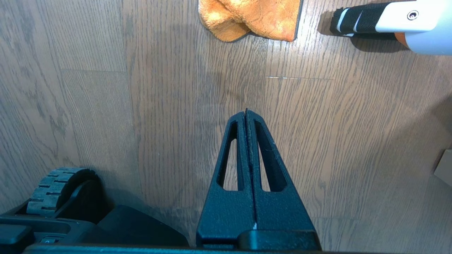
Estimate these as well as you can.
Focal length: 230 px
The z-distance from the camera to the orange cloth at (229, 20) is 34 centimetres.
